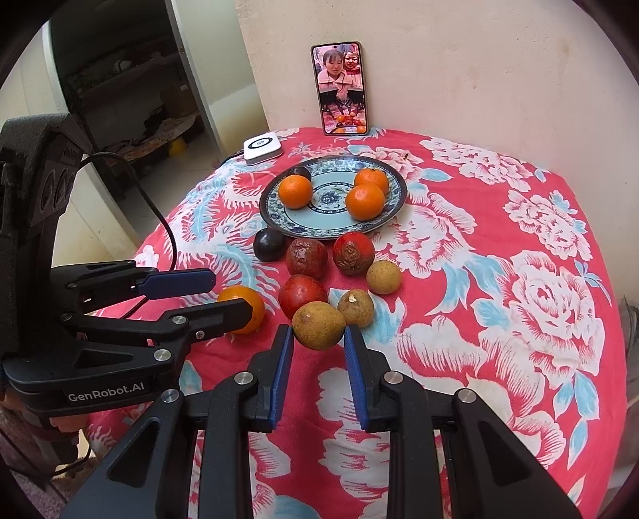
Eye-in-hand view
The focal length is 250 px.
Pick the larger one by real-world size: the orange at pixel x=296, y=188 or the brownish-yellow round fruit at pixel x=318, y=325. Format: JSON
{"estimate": "orange"}
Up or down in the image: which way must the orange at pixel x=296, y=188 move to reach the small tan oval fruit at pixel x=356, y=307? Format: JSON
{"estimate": "down"}
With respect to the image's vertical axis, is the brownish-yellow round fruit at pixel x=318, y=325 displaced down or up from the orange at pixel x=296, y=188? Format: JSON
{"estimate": "down"}
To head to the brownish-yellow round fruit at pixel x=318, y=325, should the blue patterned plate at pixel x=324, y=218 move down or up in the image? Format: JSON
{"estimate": "down"}
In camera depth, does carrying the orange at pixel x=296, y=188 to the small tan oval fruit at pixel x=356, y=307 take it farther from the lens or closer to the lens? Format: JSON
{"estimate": "closer"}
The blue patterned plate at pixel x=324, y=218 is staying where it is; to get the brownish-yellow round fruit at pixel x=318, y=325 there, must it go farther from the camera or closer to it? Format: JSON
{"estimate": "farther"}
